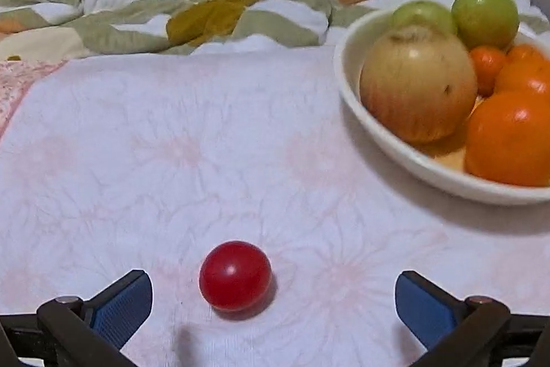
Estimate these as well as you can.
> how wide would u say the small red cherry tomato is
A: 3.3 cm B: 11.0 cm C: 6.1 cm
A
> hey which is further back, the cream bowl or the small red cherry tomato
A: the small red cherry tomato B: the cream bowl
B
